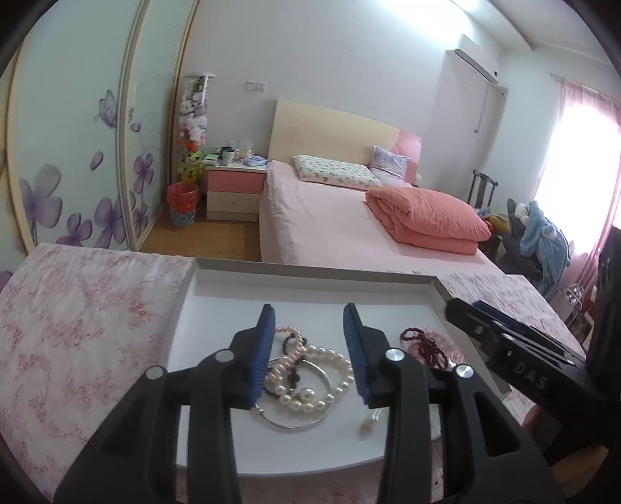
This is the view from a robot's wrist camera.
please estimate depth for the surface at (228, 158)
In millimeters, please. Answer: ~1663 millimeters
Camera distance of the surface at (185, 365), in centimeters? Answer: ~16.8 centimeters
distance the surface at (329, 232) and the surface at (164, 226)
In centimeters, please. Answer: ~131.0 centimeters
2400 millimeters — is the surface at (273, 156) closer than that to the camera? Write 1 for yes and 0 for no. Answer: 1
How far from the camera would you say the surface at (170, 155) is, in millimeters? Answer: ~1672 millimeters
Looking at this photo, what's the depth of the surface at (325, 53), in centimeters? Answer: ~151.6 centimeters
